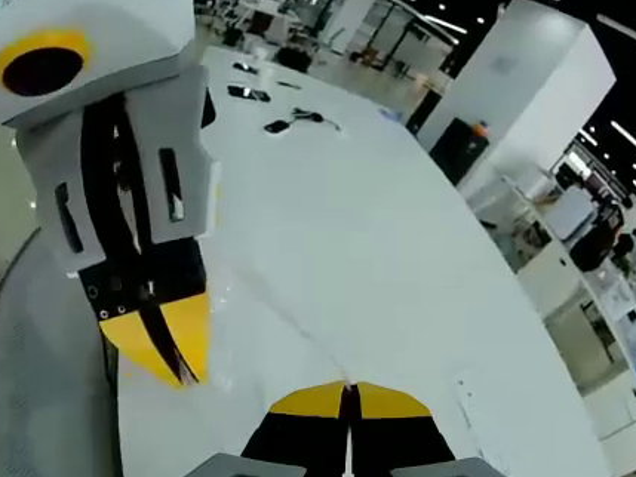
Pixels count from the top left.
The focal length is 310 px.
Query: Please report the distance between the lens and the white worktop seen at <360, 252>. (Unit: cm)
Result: 69.8
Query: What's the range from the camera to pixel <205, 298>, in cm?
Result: 12.0
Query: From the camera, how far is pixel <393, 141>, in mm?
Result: 1390
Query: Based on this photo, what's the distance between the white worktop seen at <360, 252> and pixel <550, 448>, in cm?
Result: 71.2
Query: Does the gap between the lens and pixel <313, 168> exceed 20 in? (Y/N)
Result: Y.
